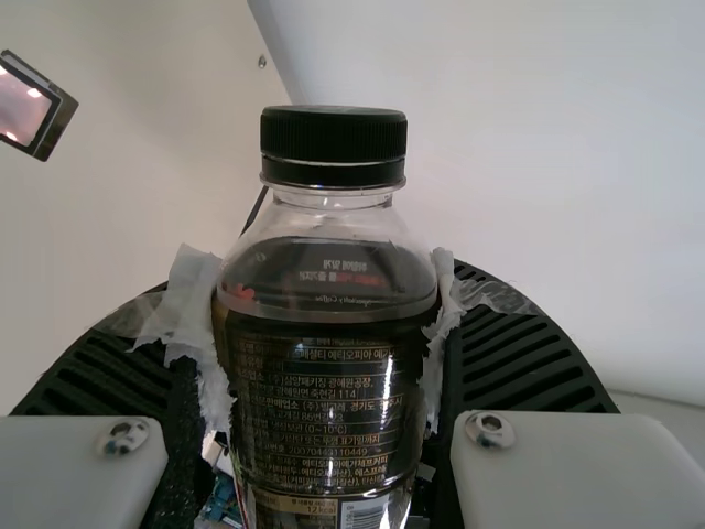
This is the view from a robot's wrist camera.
[INFO] distance the spot at x=359, y=369 to the bottle at x=326, y=386: 8 mm
[INFO] depth reading for the spot at x=650, y=77: 445 mm
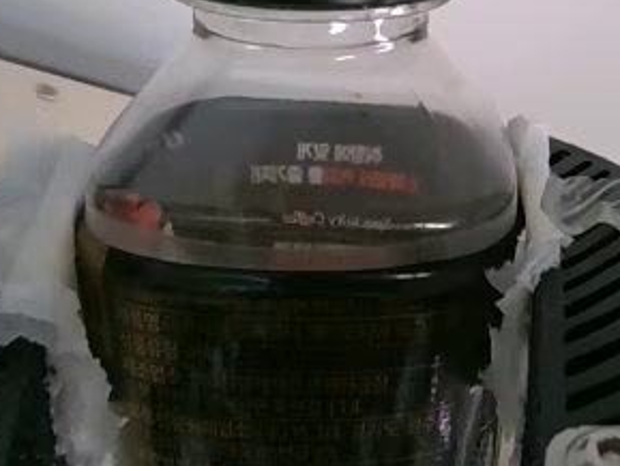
[INFO] distance the spot at x=16, y=13 to the spot at x=618, y=117: 756 mm
[INFO] depth reading for the bottle at x=307, y=441: 99 mm
